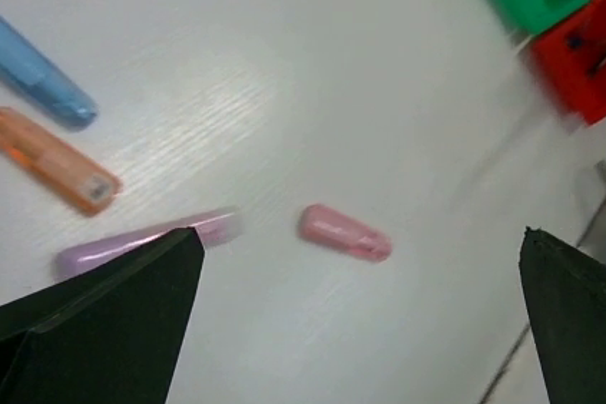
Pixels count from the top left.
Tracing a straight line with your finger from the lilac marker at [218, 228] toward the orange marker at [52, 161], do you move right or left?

left

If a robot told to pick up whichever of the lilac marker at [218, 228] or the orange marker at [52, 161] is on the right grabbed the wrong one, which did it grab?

the orange marker

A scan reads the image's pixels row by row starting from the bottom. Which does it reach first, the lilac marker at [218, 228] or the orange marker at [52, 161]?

the lilac marker

